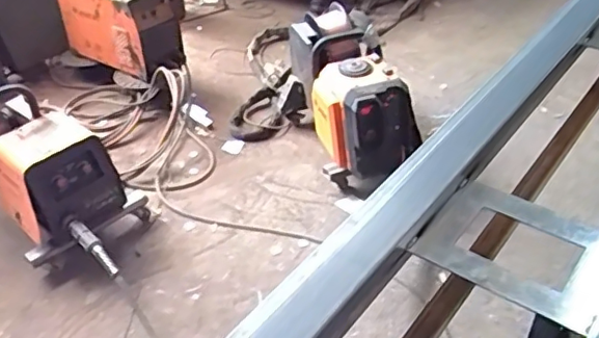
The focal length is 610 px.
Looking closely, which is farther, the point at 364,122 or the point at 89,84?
the point at 89,84

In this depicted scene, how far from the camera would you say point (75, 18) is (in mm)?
2371

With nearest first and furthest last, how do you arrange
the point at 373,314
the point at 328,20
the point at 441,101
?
the point at 373,314 < the point at 328,20 < the point at 441,101

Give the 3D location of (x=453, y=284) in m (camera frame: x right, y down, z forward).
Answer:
(0.131, 0.098, 0.533)

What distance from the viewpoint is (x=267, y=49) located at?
2676 mm

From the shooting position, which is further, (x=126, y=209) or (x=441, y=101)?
(x=441, y=101)

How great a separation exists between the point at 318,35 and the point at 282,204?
56.8cm

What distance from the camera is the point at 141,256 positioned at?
1.73m

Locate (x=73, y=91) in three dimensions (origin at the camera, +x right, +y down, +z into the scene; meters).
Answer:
(-0.954, -0.328, 2.552)

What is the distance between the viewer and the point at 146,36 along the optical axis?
7.384 feet

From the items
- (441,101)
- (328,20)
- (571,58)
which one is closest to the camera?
(571,58)

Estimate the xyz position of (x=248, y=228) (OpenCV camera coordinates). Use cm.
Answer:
(-15.0, 17.3, 180.4)

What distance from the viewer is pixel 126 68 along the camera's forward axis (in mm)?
2311

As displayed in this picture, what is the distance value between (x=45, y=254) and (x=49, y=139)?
0.31m

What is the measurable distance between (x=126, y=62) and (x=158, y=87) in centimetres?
19.1

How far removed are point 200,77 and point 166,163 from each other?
616 mm

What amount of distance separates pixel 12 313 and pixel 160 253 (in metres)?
0.41

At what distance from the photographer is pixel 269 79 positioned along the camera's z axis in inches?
95.26

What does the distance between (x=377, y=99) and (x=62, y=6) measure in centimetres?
138.2

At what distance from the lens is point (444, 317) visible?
53.3 centimetres

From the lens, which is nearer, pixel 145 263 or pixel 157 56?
pixel 145 263

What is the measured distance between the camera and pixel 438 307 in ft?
1.75

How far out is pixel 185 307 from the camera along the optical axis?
5.215ft
